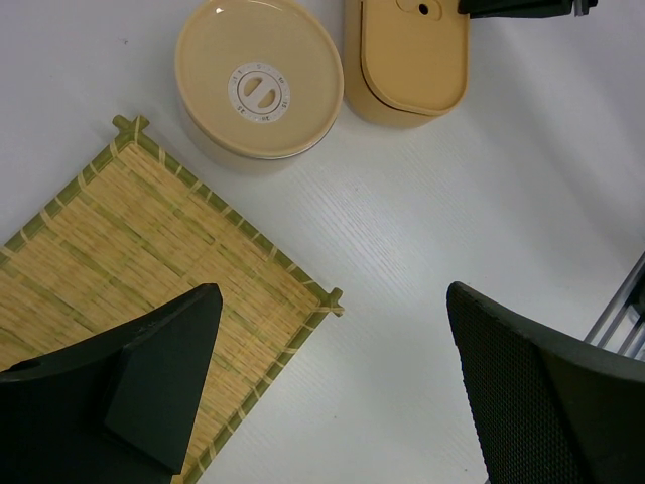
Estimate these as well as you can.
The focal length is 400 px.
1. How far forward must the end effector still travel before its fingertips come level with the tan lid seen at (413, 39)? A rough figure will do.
approximately 26 centimetres
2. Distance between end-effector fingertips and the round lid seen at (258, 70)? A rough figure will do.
approximately 19 centimetres
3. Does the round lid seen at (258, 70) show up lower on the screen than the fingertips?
no
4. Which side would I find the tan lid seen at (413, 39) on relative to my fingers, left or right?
right
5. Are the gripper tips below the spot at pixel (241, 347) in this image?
no
